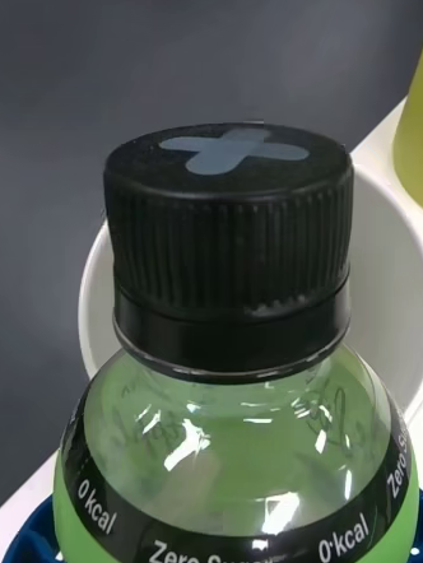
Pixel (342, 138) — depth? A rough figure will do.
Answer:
about 1.4 metres
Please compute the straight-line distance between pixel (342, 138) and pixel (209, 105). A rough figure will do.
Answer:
about 0.4 metres
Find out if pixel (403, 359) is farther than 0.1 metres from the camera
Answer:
yes
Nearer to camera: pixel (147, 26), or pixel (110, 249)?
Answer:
pixel (110, 249)
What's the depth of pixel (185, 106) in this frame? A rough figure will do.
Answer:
about 1.4 metres
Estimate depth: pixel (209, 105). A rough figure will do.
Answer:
about 1.4 metres
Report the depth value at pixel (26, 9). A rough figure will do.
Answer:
about 1.6 metres
